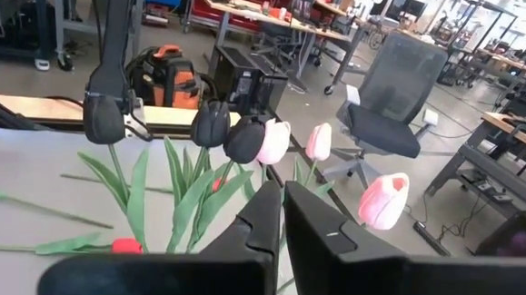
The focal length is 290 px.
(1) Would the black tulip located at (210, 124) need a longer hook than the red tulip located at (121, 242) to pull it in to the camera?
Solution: no
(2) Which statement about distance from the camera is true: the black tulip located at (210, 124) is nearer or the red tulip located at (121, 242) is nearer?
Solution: the black tulip is nearer
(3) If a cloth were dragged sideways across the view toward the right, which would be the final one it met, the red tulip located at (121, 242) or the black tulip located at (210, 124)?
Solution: the black tulip
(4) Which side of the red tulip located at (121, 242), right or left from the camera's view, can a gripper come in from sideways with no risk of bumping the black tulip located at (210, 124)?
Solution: left
